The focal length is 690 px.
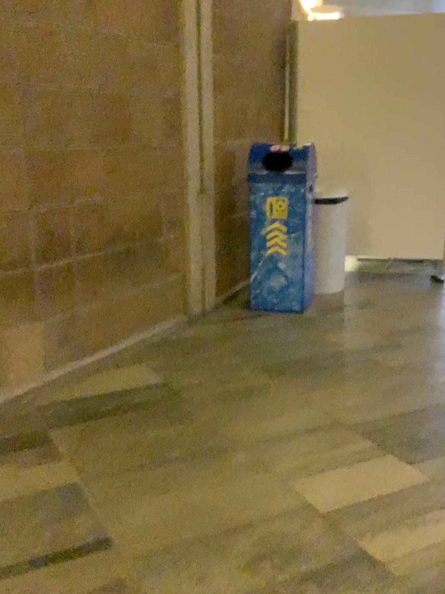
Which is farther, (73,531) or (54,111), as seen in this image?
(54,111)

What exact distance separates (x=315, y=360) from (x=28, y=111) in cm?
178

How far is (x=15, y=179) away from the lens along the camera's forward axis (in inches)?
114

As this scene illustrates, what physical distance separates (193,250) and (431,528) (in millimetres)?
2532

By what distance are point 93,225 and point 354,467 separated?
5.74 feet

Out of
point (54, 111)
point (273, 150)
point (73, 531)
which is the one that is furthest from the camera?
point (273, 150)

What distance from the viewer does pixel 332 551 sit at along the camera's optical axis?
1908 mm

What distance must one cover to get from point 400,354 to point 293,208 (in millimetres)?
1228

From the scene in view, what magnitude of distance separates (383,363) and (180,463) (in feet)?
4.56

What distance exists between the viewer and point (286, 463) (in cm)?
242

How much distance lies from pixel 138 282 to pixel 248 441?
143 centimetres

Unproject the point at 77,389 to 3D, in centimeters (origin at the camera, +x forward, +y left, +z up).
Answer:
(318, 67, -43)

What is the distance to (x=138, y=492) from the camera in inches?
88.4

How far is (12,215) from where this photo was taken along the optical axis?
9.51ft

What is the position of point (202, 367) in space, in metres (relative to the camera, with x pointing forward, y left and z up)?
(3.43, 0.10, -0.35)

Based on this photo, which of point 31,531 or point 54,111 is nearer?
point 31,531

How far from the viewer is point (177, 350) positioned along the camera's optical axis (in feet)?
12.1

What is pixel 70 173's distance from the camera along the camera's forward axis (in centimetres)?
320

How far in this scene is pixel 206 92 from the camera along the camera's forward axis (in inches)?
164

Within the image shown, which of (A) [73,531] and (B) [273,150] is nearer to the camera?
(A) [73,531]

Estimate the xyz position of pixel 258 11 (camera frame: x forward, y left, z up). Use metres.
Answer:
(4.96, -0.25, 2.03)

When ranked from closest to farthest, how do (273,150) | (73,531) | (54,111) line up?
(73,531) < (54,111) < (273,150)

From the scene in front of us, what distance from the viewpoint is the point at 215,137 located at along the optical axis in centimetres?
439
